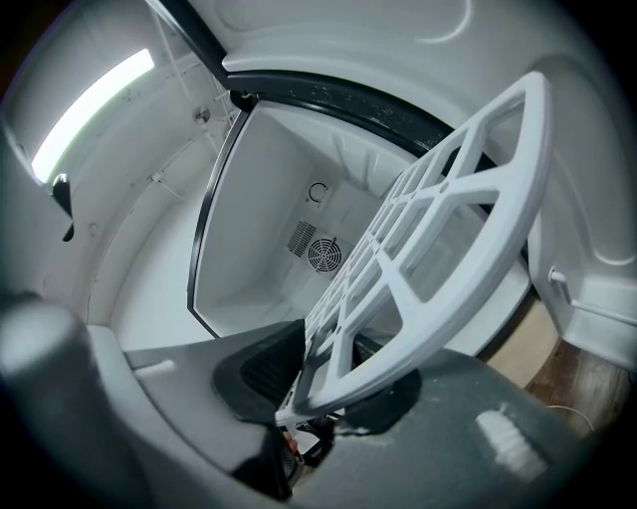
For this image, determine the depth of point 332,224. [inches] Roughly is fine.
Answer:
About 13 inches.
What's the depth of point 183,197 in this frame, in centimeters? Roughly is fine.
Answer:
About 143 centimeters.
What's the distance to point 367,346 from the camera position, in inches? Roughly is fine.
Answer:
About 3 inches.
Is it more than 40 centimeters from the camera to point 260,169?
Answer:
No.
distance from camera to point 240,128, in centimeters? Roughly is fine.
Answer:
About 14 centimeters.
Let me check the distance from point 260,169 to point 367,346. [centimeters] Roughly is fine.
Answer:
About 24 centimeters.
